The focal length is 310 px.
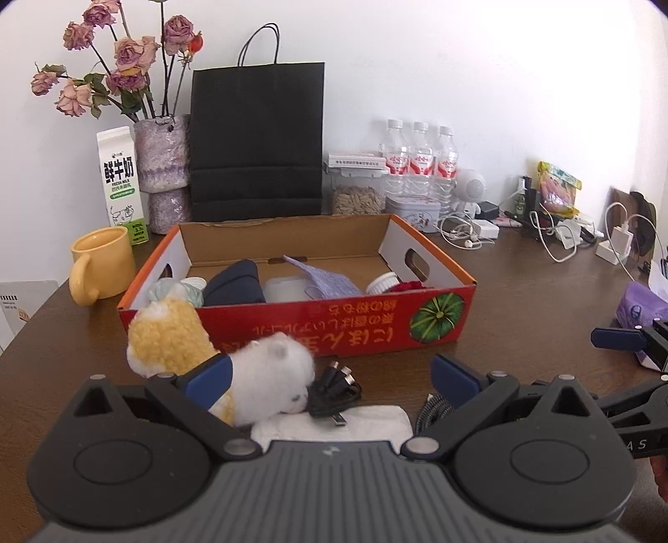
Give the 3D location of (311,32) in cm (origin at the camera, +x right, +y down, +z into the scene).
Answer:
(-4.5, -52.9, 51.4)

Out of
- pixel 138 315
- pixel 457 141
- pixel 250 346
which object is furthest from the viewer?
pixel 457 141

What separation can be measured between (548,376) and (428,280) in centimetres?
18.1

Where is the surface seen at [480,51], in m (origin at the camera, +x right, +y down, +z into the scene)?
(0.369, -0.566, 0.554)

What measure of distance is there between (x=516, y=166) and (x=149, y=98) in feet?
2.890

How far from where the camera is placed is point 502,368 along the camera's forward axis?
274 mm

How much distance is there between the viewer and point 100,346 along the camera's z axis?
0.272m

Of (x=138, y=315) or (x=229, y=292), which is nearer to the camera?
(x=138, y=315)

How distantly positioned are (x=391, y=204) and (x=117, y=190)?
53.9 cm

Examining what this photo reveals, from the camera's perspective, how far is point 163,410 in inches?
2.88

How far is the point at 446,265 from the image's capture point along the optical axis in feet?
1.074

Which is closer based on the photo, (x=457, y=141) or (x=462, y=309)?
(x=462, y=309)

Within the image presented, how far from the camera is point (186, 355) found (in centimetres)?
17.1

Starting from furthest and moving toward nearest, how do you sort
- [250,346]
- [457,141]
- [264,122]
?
[457,141]
[264,122]
[250,346]

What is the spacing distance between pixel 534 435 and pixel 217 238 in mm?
444

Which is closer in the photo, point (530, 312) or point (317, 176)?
point (530, 312)

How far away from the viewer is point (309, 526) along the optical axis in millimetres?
38

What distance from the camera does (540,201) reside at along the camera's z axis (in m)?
0.715

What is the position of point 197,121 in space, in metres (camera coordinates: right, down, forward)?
(-0.250, -0.293, 0.488)

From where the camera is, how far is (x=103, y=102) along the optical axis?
15.34 inches

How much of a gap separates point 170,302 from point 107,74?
58.9cm

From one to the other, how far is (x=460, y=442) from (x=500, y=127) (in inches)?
33.01

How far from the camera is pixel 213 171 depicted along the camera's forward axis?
53.6cm
